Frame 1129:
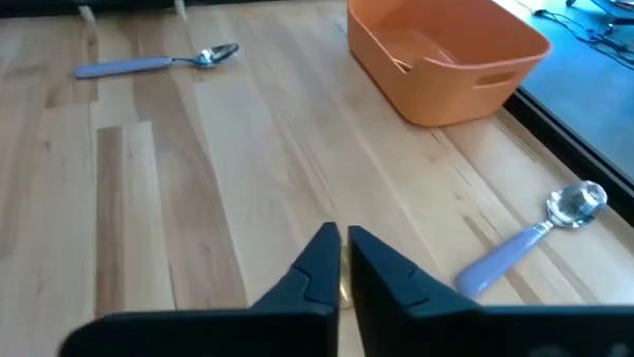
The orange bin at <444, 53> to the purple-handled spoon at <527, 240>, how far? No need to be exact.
Around 26 cm
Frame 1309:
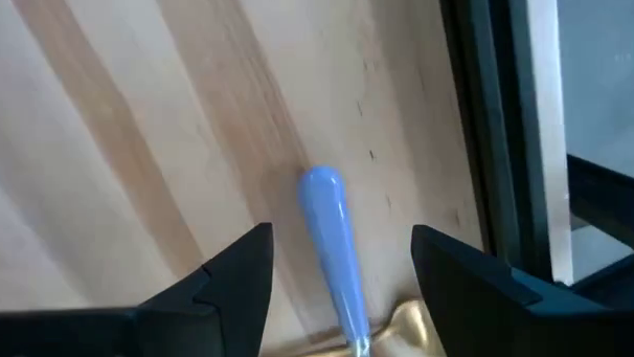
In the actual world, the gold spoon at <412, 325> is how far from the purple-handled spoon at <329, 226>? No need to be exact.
Around 8 cm
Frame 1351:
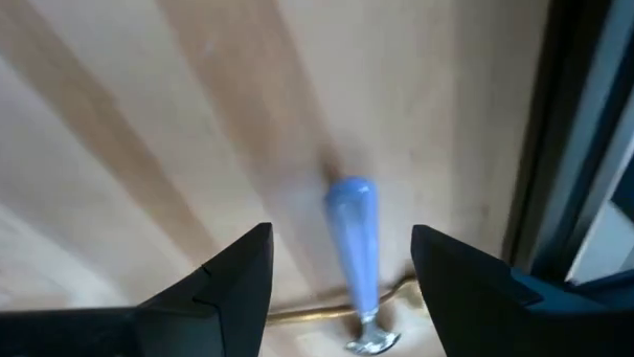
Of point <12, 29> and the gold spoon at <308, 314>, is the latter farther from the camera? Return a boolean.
True
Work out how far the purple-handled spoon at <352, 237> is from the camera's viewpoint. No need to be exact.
Around 14 cm
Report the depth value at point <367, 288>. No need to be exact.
Around 17 cm
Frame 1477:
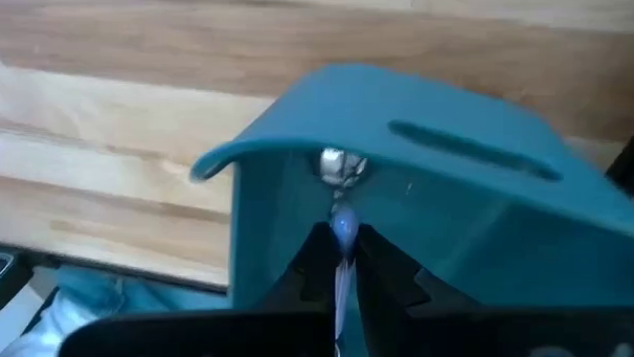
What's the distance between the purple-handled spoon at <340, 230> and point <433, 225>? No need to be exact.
Around 11 cm
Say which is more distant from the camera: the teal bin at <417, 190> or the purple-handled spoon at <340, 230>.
The teal bin
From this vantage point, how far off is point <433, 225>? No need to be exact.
Around 19 cm
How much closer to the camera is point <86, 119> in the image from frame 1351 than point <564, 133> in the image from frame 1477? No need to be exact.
4 cm
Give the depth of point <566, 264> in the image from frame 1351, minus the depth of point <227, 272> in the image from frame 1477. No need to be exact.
-13 cm
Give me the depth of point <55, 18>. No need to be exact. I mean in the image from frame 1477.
Around 16 cm
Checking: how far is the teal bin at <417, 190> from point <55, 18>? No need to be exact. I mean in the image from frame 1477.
Around 20 cm
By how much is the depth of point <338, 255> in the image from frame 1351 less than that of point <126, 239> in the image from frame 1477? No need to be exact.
12 cm
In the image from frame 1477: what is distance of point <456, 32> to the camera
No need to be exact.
Around 13 cm
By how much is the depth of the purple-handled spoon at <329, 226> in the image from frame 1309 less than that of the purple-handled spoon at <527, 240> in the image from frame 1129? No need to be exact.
12 cm
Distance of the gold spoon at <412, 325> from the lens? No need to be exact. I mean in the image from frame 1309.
Around 18 cm
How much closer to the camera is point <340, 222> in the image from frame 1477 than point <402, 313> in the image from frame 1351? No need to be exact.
11 cm
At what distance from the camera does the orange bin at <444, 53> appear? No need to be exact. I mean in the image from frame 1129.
Around 43 cm
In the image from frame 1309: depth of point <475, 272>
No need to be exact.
Around 7 cm
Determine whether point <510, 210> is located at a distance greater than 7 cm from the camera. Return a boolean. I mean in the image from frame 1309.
True
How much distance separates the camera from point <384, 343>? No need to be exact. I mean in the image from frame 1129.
Around 7 cm
